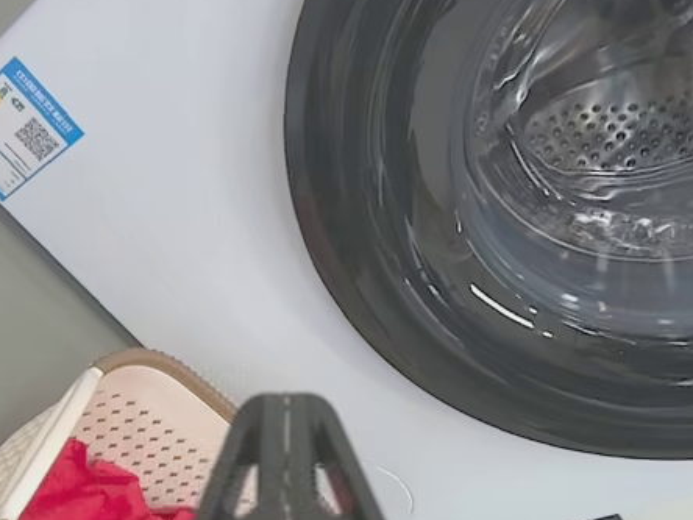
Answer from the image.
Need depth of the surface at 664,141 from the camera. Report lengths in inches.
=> 20.8
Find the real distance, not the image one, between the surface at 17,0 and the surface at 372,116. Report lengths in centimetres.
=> 46.4
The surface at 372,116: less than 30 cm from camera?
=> No
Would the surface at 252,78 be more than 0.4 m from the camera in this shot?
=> Yes
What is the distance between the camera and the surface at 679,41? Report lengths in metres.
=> 0.491
